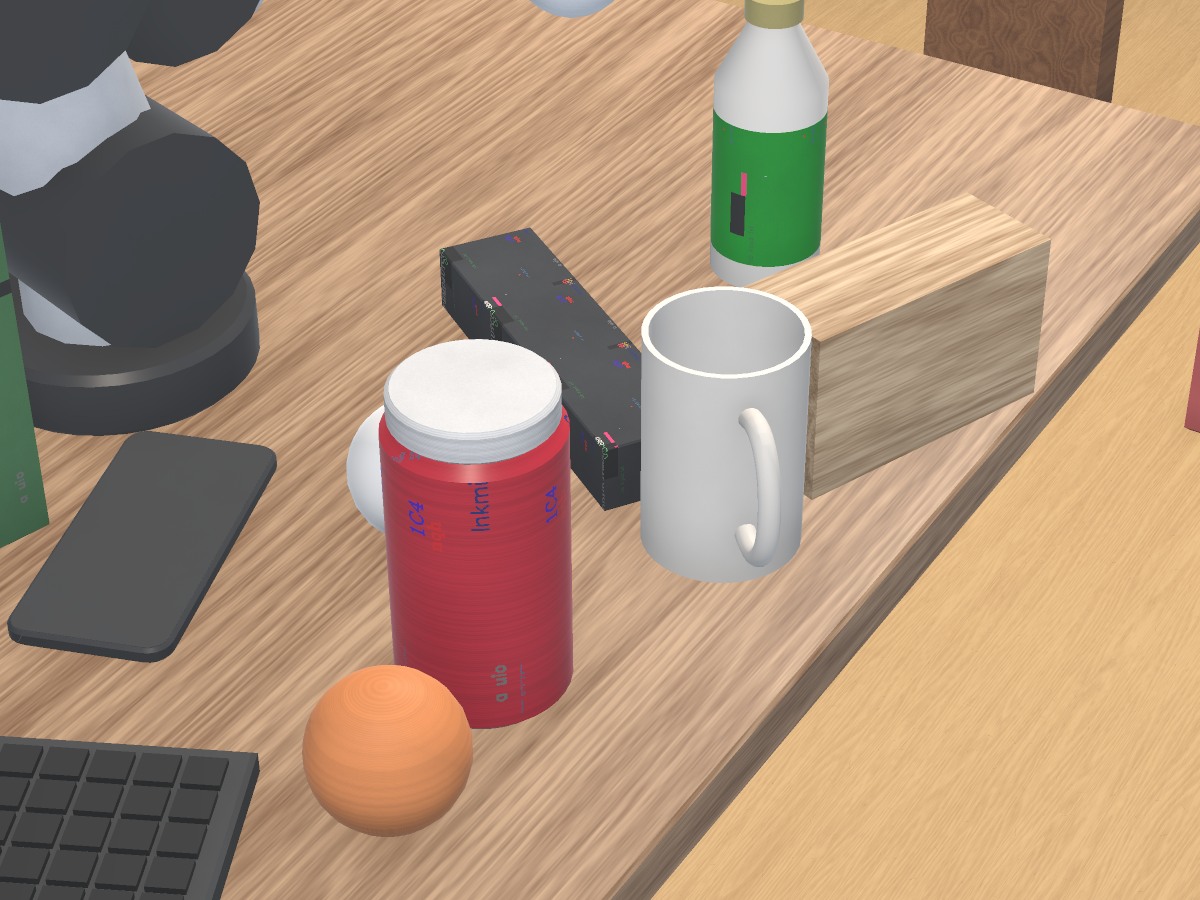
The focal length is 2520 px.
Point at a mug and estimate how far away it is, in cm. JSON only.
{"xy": [723, 432], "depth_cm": 107.7}
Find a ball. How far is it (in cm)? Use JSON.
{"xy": [387, 750], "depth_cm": 95.3}
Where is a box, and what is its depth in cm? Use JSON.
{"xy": [569, 336], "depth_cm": 122.5}
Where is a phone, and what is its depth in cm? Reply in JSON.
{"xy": [144, 547], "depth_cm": 113.4}
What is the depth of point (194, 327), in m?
1.221
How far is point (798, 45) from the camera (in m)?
1.262
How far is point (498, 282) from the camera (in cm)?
126.7
